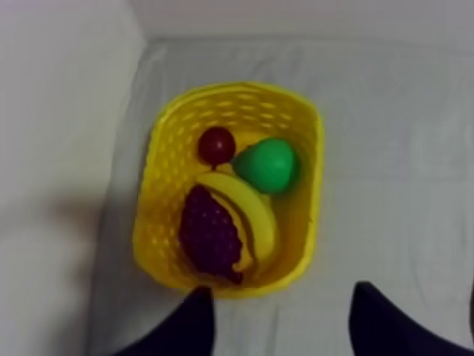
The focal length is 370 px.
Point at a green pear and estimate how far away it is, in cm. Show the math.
Location: (267, 166)
Edge pixels: (248, 183), (294, 149)
Size in pixels = √((294 − 248)² + (183 − 149)²) = 57 px
Real size ≈ 6.6 cm
Depth = focal length × real size / size in pixels = 370 × 6.6 / 57 = 42.8 cm
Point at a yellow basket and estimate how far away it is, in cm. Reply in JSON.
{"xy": [311, 204], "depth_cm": 37.7}
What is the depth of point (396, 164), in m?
0.470
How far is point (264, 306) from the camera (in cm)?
44.1
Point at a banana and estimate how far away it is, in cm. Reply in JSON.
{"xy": [253, 217], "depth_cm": 41.2}
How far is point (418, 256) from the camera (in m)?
0.440
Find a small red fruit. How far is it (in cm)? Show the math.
Location: (216, 147)
Edge pixels: (197, 153), (234, 139)
Size in pixels = √((234 − 197)² + (153 − 139)²) = 40 px
Real size ≈ 4.9 cm
Depth = focal length × real size / size in pixels = 370 × 4.9 / 40 = 45.3 cm
